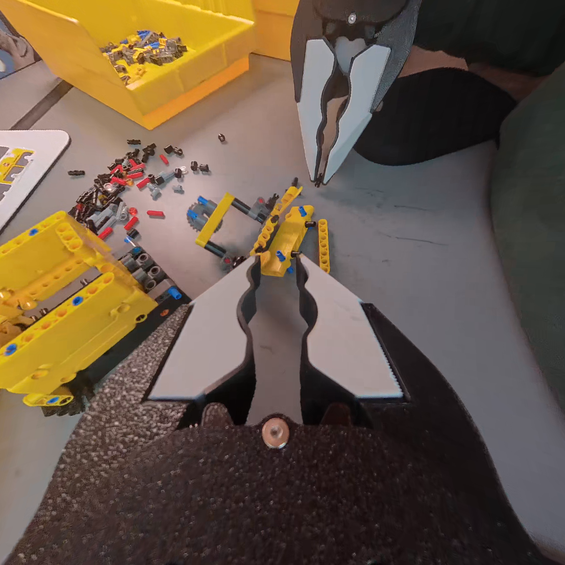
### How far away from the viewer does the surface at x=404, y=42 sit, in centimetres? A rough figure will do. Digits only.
17

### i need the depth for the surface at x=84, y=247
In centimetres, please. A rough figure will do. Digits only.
12

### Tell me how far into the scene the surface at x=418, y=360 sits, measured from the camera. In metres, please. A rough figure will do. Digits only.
0.07

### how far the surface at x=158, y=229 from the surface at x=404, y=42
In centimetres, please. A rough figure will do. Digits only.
25

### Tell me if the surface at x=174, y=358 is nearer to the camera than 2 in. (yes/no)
no

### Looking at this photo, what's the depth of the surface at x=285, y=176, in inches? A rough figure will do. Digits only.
10

